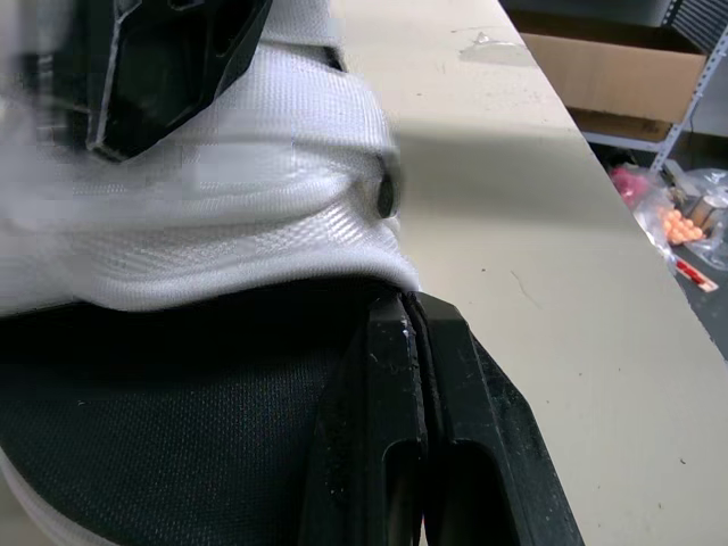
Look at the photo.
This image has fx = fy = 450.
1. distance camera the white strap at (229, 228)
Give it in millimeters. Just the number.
79
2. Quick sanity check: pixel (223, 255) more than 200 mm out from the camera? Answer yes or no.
no
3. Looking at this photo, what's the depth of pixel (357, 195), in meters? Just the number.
0.093
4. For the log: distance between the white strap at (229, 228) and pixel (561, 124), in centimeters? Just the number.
20.9
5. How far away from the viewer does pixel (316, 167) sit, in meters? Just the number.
0.086
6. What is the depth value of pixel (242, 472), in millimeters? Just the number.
79
